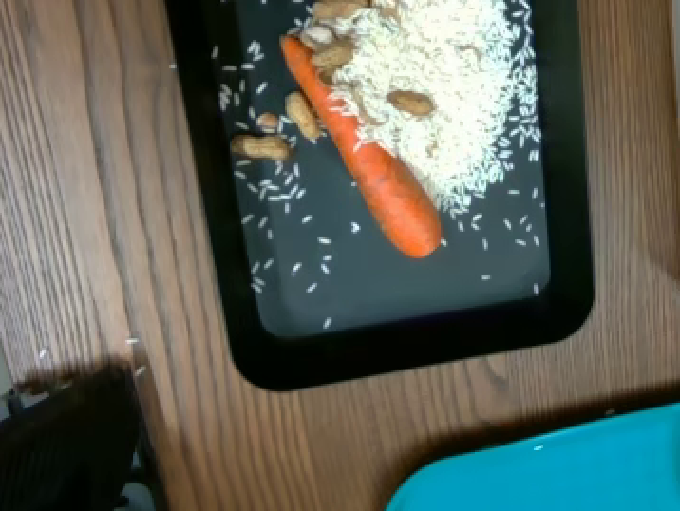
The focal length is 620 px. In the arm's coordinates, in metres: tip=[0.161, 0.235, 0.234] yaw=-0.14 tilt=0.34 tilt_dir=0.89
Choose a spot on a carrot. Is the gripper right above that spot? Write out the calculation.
Carrot: pixel (363, 168)
Spot straight below the gripper: (348, 178)
Error right in the picture: about 0.007 m
Error up in the picture: about 0.009 m
Picture right, in the arm's axes = (cos(yaw), sin(yaw)) = (cos(-0.14), sin(-0.14)) = (0.990, -0.140)
Picture up, in the arm's axes = (-sin(yaw), cos(yaw)) = (0.140, 0.990)
Move = error right * picture right + error up * picture up = 0.007 * (0.990, -0.140) + 0.009 * (0.140, 0.990) = (0.008, 0.008) m
Target = tip + move = (0.161, 0.235) + (0.008, 0.008) = (0.169, 0.243) m
Length of the move = sqrt(0.008^2 + 0.008^2) = 0.011 m
Lined up (within 0.02 m)? 0.011 < 0.02, so yes
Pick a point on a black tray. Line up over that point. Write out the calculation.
Black tray: pixel (566, 130)
Spot straight below the gripper: (348, 178)
Error right in the picture: about 0.120 m
Error up in the picture: about 0.026 m
Picture right, in the arm's axes = (cos(yaw), sin(yaw)) = (cos(-0.14), sin(-0.14)) = (0.990, -0.140)
Picture up, in the arm's axes = (-sin(yaw), cos(yaw)) = (0.140, 0.990)
Move = error right * picture right + error up * picture up = 0.120 * (0.990, -0.140) + 0.026 * (0.140, 0.990) = (0.122, 0.009) m
Target = tip + move = (0.161, 0.235) + (0.122, 0.009) = (0.283, 0.244) m
Length of the move = sqrt(0.122^2 + 0.009^2) = 0.122 m
Already lined up (within 0.02 m)? 0.122 >= 0.02, so no
